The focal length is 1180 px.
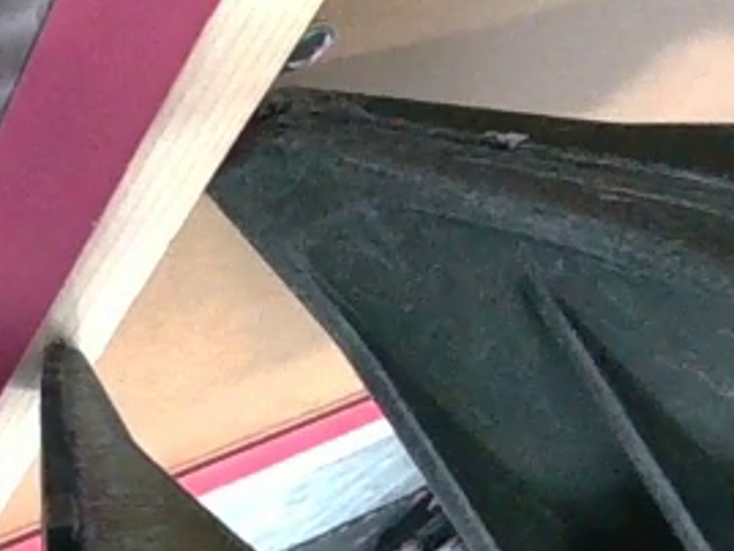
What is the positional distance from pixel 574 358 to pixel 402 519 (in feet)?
1.521

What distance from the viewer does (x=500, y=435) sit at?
15.7 cm

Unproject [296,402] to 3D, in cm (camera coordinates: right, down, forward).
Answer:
(-1.7, 2.9, 27.8)

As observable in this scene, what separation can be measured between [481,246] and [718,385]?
1.22 inches

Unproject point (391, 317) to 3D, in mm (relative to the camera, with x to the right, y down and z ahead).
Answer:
(2, 5, 147)

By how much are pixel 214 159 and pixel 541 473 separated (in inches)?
2.43

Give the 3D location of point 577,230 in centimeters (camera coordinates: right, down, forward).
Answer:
(2.1, -0.5, 13.1)

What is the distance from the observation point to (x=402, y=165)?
131mm

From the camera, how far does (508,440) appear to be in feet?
0.517

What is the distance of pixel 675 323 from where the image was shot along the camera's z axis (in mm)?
140

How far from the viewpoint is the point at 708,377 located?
14.5 centimetres

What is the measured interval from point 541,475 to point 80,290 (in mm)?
65

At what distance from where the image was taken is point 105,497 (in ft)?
0.301

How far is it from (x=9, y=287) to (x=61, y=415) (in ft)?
0.106

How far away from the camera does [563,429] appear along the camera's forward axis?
6.09 inches

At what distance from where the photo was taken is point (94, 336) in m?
0.142

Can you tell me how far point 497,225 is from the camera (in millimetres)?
132
